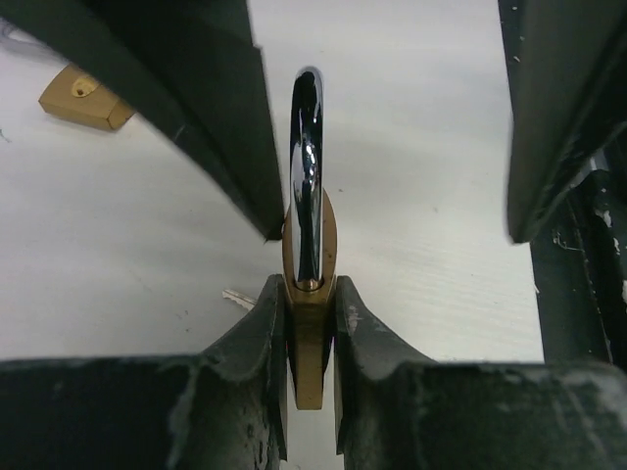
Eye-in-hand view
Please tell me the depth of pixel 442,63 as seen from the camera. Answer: 11.2 inches
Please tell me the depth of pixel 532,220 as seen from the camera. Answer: 3.9 inches
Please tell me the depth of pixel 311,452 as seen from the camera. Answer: 5.8 inches
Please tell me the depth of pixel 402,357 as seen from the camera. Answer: 2.9 inches
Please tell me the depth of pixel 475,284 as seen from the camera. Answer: 7.5 inches
